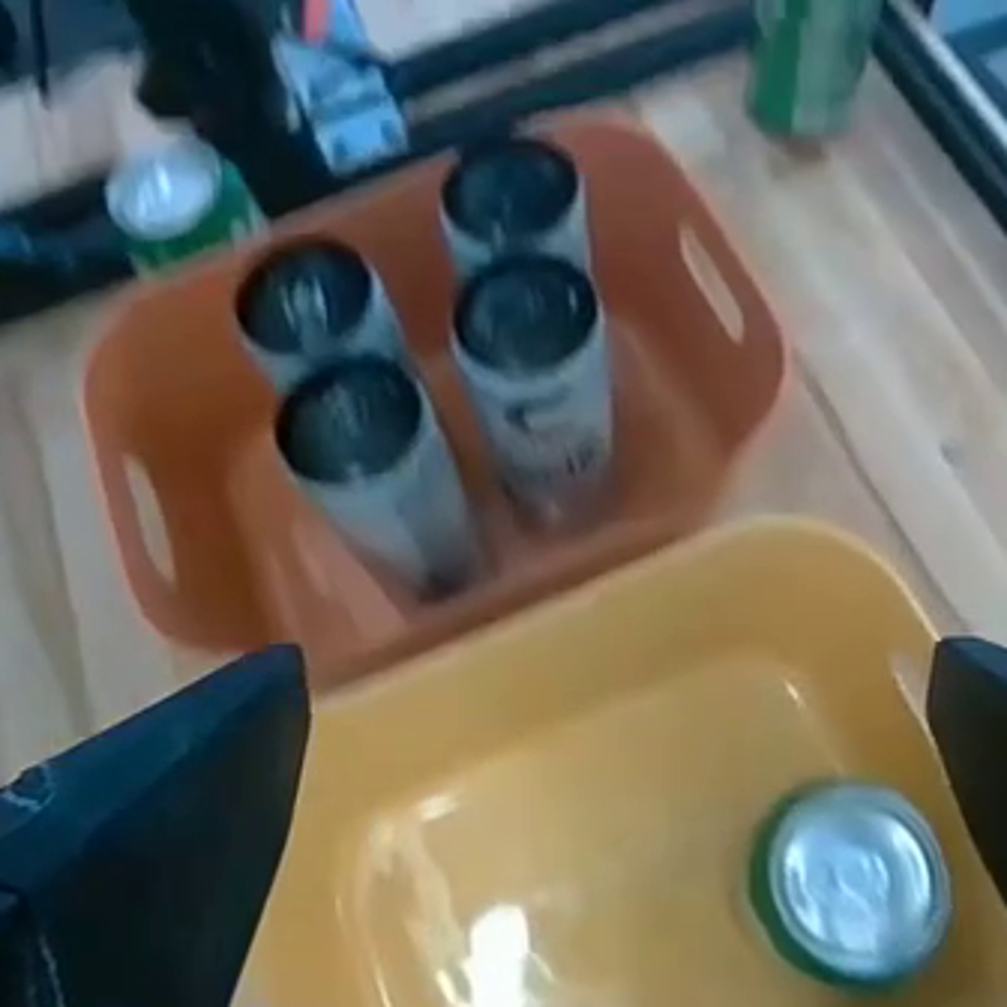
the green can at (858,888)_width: 61 mm
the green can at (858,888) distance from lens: 301 mm
